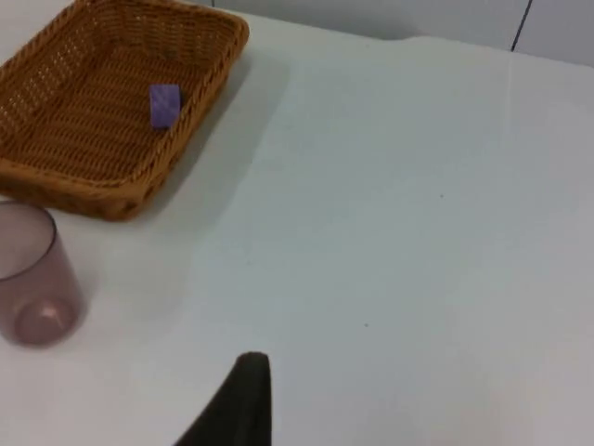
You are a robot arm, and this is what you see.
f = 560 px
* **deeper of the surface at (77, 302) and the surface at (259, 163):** the surface at (259, 163)
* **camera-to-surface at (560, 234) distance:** 514 millimeters
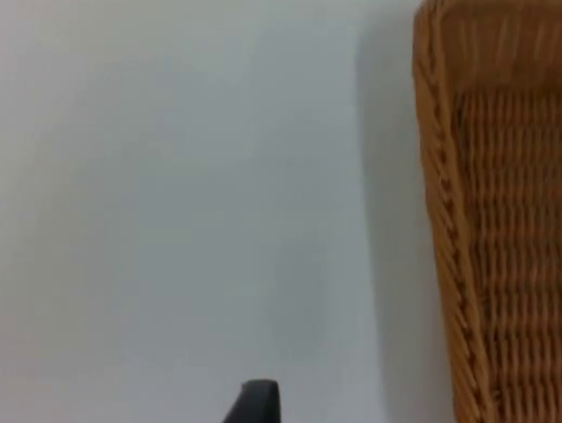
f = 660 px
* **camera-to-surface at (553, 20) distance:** 367 millimeters
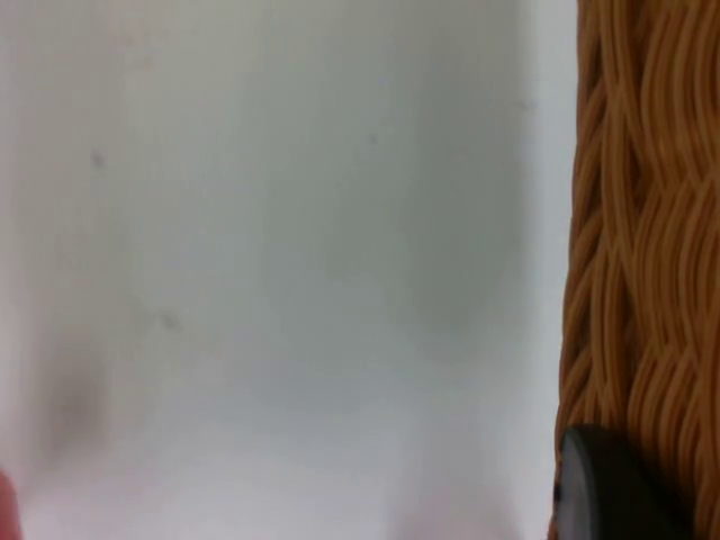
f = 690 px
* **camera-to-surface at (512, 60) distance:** 331 millimeters
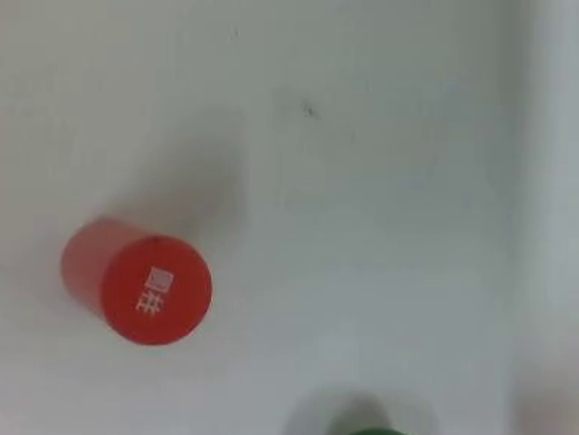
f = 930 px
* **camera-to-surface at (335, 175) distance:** 327 millimeters
